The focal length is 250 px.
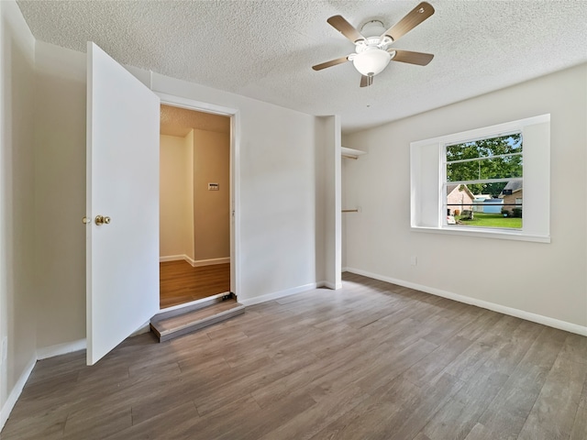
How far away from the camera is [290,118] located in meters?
3.38

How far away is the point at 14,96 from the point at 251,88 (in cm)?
187

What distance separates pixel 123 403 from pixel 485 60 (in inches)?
146

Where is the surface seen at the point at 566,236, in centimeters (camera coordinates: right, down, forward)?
(258, 15, 241)

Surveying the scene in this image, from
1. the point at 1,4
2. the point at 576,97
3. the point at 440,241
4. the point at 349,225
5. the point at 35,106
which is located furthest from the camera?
the point at 349,225

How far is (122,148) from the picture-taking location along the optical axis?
189 cm

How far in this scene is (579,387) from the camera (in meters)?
1.67

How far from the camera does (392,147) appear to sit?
3926 mm

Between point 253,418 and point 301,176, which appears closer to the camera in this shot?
point 253,418

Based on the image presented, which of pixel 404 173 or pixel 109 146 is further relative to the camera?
pixel 404 173

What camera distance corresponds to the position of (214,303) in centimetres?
289

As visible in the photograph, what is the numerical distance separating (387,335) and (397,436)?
1096 mm

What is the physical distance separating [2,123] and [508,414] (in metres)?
3.29

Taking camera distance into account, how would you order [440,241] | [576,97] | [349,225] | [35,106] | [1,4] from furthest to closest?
[349,225] > [440,241] > [576,97] > [35,106] > [1,4]

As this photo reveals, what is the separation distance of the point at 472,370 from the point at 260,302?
6.98 ft

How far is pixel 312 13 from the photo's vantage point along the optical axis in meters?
1.66

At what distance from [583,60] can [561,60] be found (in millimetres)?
201

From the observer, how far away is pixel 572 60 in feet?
7.29

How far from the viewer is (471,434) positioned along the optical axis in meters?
1.32

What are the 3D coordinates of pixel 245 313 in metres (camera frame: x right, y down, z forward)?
(-0.53, 1.04, 2.82)

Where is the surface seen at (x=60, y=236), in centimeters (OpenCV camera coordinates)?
(-184, 13, 201)

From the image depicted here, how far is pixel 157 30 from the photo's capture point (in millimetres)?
1845
